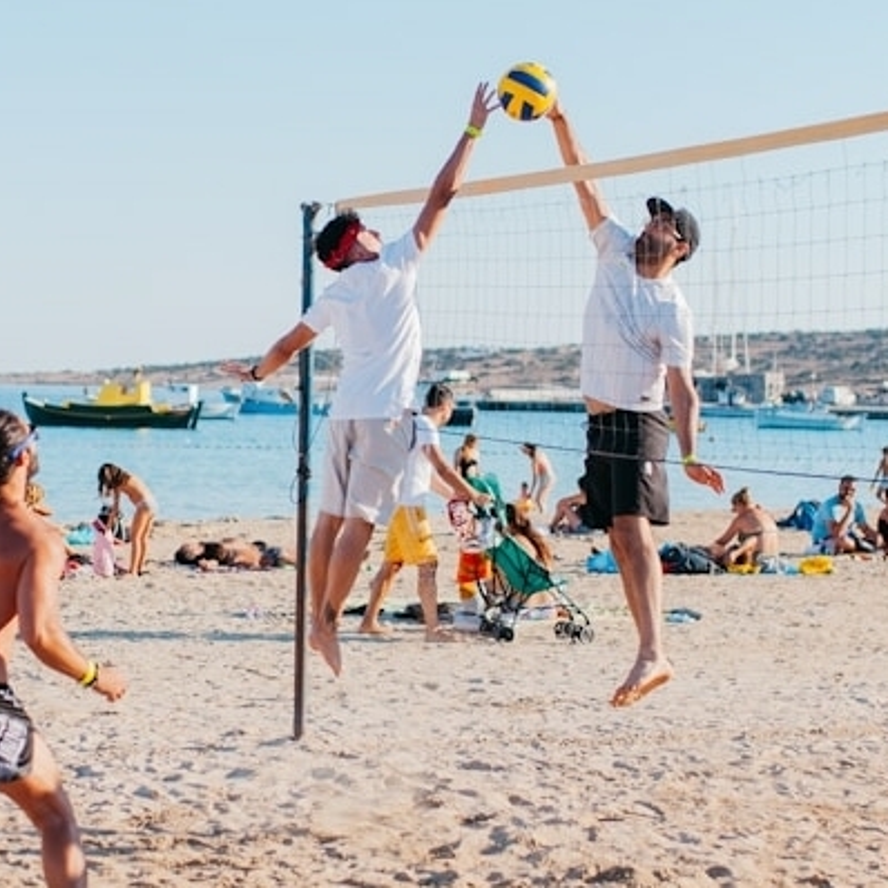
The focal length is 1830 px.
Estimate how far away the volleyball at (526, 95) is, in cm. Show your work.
Opposite edges: (496, 91), (556, 91)
Physical span ≈ 21.9 cm
Apparent span = 556 − 496 = 60 px
Depth = focal length × physical span ÷ apparent span = 1830 × 21.9 ÷ 60 = 668.0 cm
